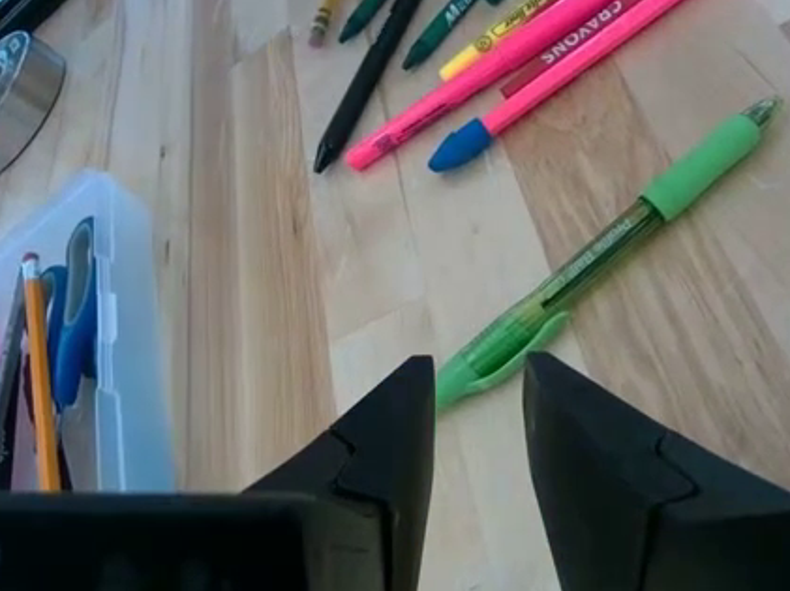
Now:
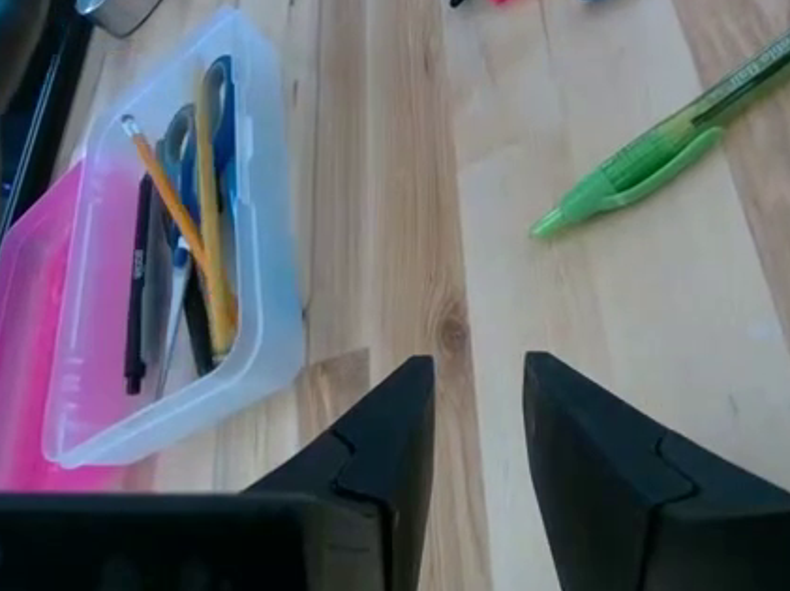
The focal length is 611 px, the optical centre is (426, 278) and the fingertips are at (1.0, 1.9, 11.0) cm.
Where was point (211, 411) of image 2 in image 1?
out of view
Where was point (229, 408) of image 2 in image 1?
out of view
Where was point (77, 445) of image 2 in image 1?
out of view
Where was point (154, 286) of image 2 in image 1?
[15, 475]
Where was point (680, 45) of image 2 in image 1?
[526, 222]
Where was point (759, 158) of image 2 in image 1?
[605, 340]
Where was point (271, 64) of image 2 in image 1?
[140, 225]
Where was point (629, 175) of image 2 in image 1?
[489, 360]
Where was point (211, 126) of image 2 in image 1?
[78, 293]
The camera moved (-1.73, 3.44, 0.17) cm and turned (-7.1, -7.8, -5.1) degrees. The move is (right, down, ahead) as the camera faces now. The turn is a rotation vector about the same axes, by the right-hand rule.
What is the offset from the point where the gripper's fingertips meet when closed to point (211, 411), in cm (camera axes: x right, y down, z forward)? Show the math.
Match in image 1: out of view, so can't triangulate
Depth ≈ 23.5 cm
Right of the camera = (x - centre x) * depth / focal length = (211 - 426) * 23.5 / 611 = -8.3 cm
Down from the camera = (y - centre y) * depth / focal length = (411 - 278) * 23.5 / 611 = 5.1 cm
Offset = (right, down, depth) - fingertips = (-8.3, 5.1, 23.5) - (1.0, 1.9, 11.0) = (-9.3, 3.2, 12.5) cm
If I closed now, would that point be between the fingertips? no
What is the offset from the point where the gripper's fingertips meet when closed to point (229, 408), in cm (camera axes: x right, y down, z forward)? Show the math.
Match in image 1: out of view, so can't triangulate
Depth ≈ 23.6 cm
Right of the camera = (x - centre x) * depth / focal length = (229 - 426) * 23.6 / 611 = -7.6 cm
Down from the camera = (y - centre y) * depth / focal length = (408 - 278) * 23.6 / 611 = 5.0 cm
Offset = (right, down, depth) - fingertips = (-7.6, 5.0, 23.6) - (1.0, 1.9, 11.0) = (-8.6, 3.1, 12.6) cm
If I closed now, would that point be between the fingertips? no
